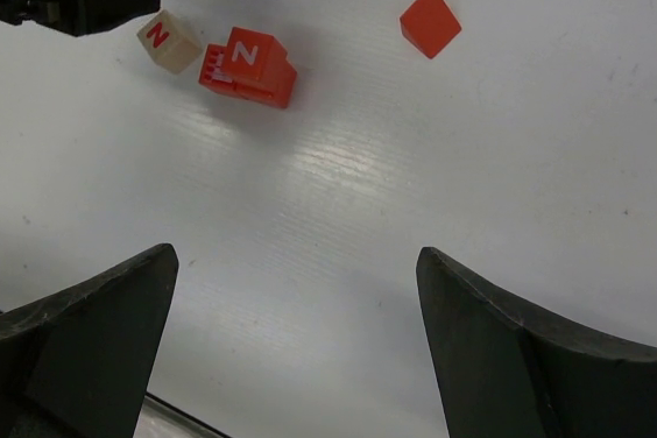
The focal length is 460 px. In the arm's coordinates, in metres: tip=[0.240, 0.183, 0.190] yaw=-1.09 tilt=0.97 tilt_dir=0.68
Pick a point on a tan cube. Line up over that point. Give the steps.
Tan cube: at (168, 39)
Going straight down, the gripper lands at: (376, 244)
Error right in the picture ≈ -0.146 m
Error up in the picture ≈ 0.147 m
Picture right, in the arm's axes = (cos(yaw), sin(yaw)) = (cos(-1.09), sin(-1.09)) = (0.462, -0.887)
Picture up, in the arm's axes = (-sin(yaw), cos(yaw)) = (0.887, 0.462)
Move = error right × picture right + error up × picture up = -0.146 × (0.462, -0.887) + 0.147 × (0.887, 0.462) = (0.063, 0.197) m
Target = tip + move = (0.240, 0.183) + (0.063, 0.197) = (0.303, 0.380) m
Distance to move = √(0.063² + 0.197²) = 0.207 m
Lined up before moving (within 0.02 m)? 0.207 ≥ 0.02, so no
